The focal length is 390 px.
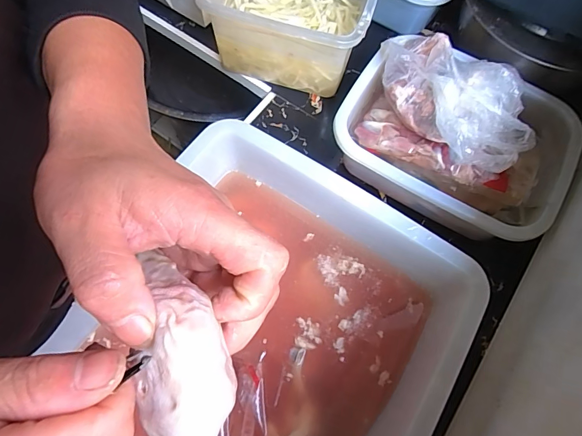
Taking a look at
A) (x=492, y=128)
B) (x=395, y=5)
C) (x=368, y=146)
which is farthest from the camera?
(x=395, y=5)

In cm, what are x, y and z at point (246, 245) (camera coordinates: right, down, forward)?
(-1.8, 1.1, 15.8)

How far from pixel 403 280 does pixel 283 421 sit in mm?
215

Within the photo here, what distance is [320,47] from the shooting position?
0.543m

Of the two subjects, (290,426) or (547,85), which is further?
(547,85)

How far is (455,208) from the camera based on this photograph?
485 mm

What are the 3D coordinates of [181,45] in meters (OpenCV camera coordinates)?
(-0.199, -0.314, 0.707)

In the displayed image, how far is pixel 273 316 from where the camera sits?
0.465 metres

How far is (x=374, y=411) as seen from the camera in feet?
1.426

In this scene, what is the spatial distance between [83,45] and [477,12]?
0.508m

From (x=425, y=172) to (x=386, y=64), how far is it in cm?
15.4

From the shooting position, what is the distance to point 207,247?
0.159 metres

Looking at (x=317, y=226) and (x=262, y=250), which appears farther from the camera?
(x=317, y=226)

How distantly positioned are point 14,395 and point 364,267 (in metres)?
0.405

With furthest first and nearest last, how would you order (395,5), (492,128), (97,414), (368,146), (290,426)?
(395,5) → (368,146) → (492,128) → (290,426) → (97,414)

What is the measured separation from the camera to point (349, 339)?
0.461 meters

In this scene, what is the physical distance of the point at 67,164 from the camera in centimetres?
16.5

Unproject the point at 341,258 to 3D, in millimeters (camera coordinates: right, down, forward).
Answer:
(63, 51, 495)

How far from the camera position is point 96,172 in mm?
159

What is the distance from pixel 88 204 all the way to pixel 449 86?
1.407 feet

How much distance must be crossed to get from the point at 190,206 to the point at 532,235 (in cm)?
44.6

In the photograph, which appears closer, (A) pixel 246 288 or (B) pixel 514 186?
(A) pixel 246 288

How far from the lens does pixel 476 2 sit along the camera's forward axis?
1.722 feet
